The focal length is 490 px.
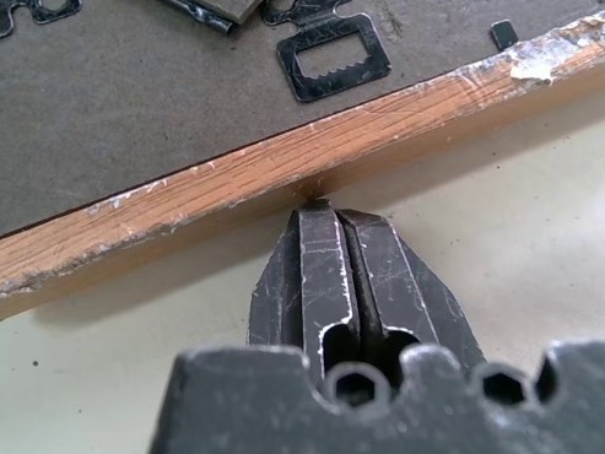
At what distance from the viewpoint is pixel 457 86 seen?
91 mm

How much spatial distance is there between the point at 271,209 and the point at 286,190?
10 millimetres

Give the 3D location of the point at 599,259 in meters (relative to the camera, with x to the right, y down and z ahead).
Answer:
(0.066, 0.007, 0.108)

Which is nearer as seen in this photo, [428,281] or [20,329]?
[428,281]

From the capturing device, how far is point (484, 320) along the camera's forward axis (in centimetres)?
10.6

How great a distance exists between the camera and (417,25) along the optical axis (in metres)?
0.097

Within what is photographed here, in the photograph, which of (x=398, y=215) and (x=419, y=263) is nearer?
(x=419, y=263)

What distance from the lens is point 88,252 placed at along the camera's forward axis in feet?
0.287

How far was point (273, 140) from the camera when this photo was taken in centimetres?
9.1

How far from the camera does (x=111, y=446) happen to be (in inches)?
4.14

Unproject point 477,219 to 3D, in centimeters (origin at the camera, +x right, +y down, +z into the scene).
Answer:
(4.1, -0.2, 11.3)

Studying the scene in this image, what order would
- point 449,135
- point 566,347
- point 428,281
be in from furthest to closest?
point 449,135, point 428,281, point 566,347

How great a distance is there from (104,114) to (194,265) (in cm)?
3.9

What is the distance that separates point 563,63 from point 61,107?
9.8cm

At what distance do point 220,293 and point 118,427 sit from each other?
0.036 metres

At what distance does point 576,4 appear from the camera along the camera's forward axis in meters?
0.095

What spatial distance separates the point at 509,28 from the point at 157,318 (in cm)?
9.7

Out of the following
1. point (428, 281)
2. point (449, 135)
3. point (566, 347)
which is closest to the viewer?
point (566, 347)

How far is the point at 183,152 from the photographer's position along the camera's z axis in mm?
93

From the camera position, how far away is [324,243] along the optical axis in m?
0.083

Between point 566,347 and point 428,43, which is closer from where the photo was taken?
point 566,347

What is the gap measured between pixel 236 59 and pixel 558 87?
0.213ft

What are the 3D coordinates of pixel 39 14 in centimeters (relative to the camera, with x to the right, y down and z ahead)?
(-5.7, -4.6, 10.1)
